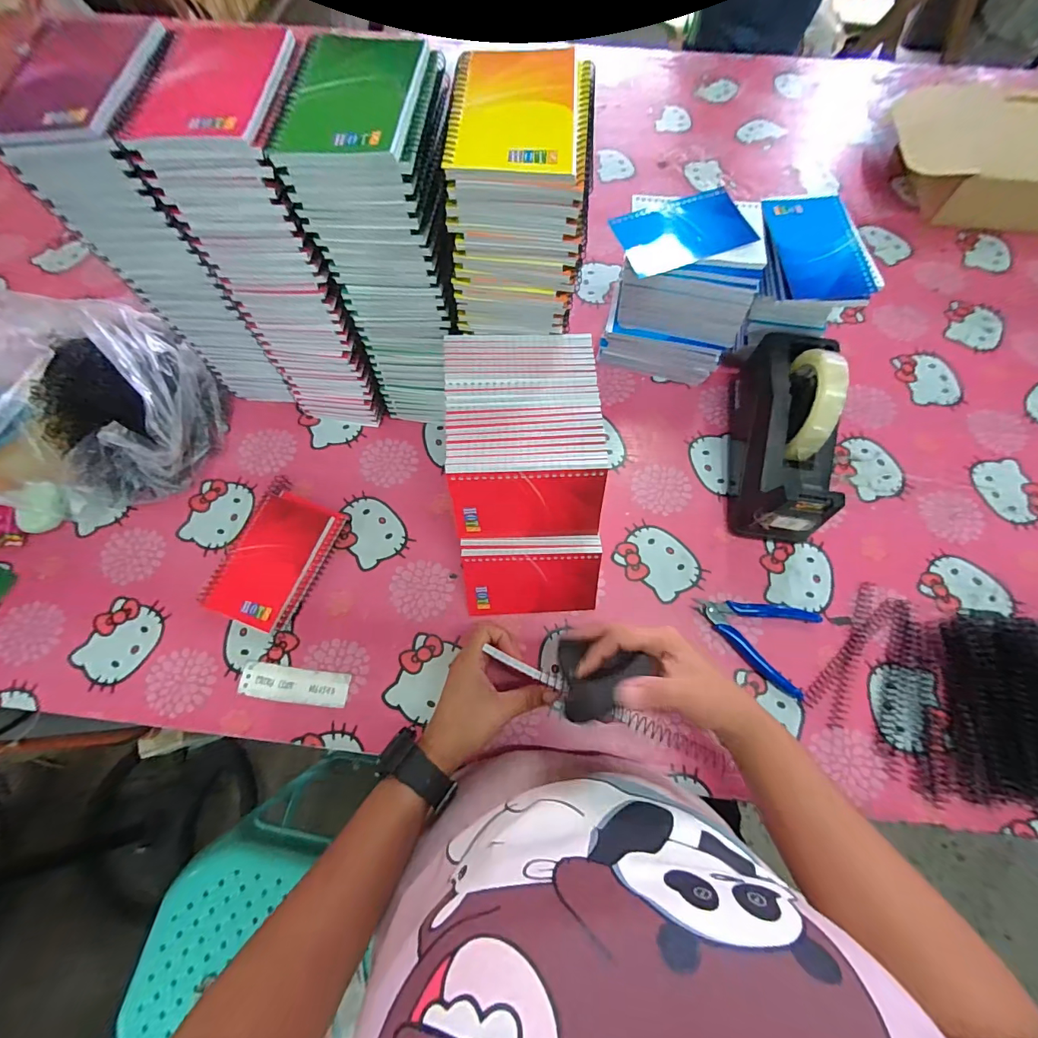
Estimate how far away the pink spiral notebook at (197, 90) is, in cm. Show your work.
Edge pixels: (127, 148), (292, 32)
True size across the line of sight ≈ 13.8 cm
Size in pixels = √((292 − 127)² + (148 − 32)²) = 202 px
Focal length ≈ 440 px
Depth = focal length × true size ÷ size in pixels = 440 × 13.8 ÷ 202 = 30.1 cm
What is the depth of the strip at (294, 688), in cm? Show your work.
Edge pixels: (239, 678), (348, 694)
True size across the line of sight ≈ 10.9 cm
Size in pixels = √((348 − 239)² + (694 − 678)²) = 110 px
Depth = focal length × true size ÷ size in pixels = 440 × 10.9 ÷ 110 = 43.6 cm
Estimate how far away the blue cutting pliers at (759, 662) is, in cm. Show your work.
Edge pixels: (700, 606), (803, 699)
True size across the line of sight ≈ 14.0 cm
Size in pixels = √((803 − 700)² + (699 − 606)²) = 139 px
Depth = focal length × true size ÷ size in pixels = 440 × 14.0 ÷ 139 = 44.3 cm
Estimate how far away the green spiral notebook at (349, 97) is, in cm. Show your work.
Edge pixels: (273, 160), (425, 43)
True size across the line of sight ≈ 12.9 cm
Size in pixels = √((425 − 273)² + (160 − 43)²) = 192 px
Depth = focal length × true size ÷ size in pixels = 440 × 12.9 ÷ 192 = 29.6 cm
